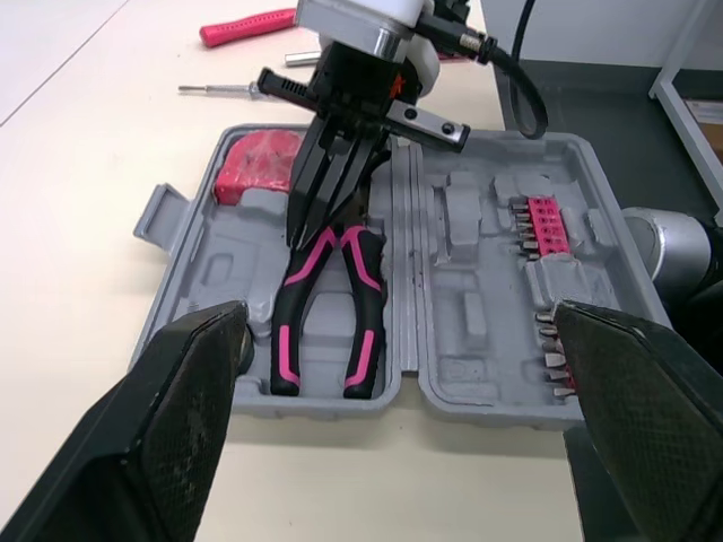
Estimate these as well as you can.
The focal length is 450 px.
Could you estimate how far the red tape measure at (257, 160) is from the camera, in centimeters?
The camera is 28.1 cm from the red tape measure at (257, 160).
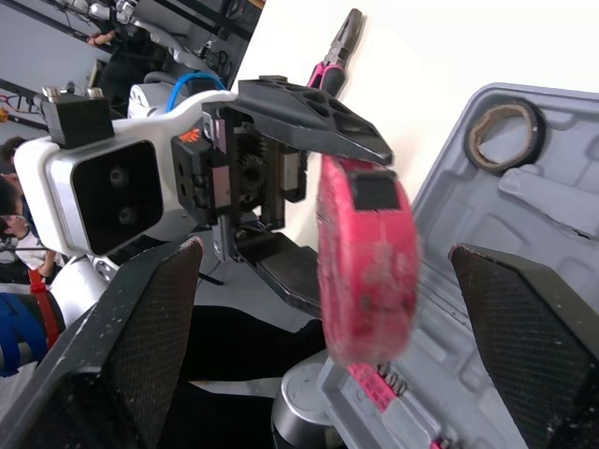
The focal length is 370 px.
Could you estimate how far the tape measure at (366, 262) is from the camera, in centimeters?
The camera is 8.5 cm from the tape measure at (366, 262).
